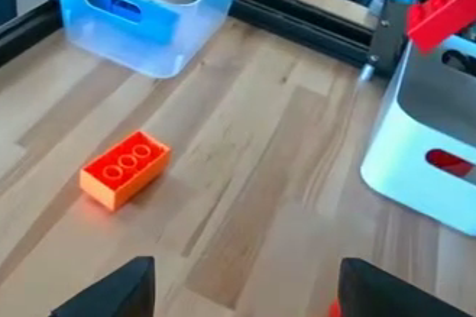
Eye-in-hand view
Operator: Which way do you shift the gripper sideways to narrow the gap between it and the orange block @ [117, 174]?
Robot: left
Operator: If only the red studded block @ [459, 2] can move, must it move right to line up with the gripper? Write 1 for yes and 0 for no.
Robot: 0
Operator: If the orange block @ [117, 174] is your reference, is the red studded block @ [459, 2] up or down in this image?
Robot: up
Operator: After a forward step of 40 cm, would the gripper's fingertips sit short of the red studded block @ [459, 2]? Write 1 for yes and 0 for no.
Robot: 0
